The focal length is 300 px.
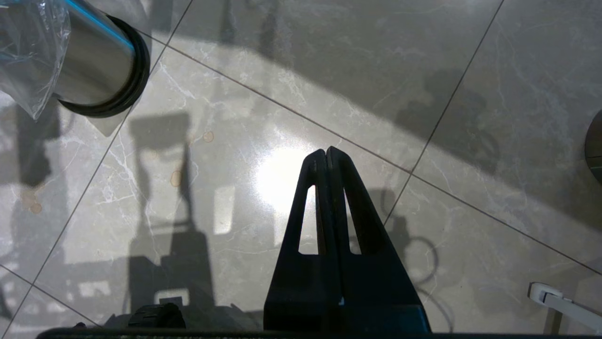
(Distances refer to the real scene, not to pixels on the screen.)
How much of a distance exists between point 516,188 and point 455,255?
0.592ft

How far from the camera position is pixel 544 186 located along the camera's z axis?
1.939 feet

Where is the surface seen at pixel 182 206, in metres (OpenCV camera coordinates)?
(-0.255, 0.071, 0.634)

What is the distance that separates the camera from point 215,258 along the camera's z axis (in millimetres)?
625

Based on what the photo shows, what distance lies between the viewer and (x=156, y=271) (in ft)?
2.070

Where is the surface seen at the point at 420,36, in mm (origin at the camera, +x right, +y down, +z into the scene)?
(242, -283, 620)

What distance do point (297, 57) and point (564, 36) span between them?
1.778ft

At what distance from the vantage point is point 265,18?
0.644 meters

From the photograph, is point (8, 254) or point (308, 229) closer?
point (308, 229)

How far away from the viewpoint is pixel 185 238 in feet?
2.069

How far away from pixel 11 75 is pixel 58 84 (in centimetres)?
10.3

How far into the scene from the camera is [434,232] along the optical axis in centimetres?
59.3

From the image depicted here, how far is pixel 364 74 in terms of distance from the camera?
2.050ft

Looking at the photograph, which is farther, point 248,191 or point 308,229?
point 248,191

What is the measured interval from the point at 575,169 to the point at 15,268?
3.889ft

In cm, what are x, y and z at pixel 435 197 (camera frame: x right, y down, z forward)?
(26.1, 4.8, 59.7)

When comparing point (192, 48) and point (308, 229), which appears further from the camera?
point (192, 48)

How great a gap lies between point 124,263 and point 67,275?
132 mm

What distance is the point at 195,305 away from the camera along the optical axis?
62.2cm

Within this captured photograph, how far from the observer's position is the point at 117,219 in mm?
641

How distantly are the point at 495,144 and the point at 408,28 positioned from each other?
296 millimetres
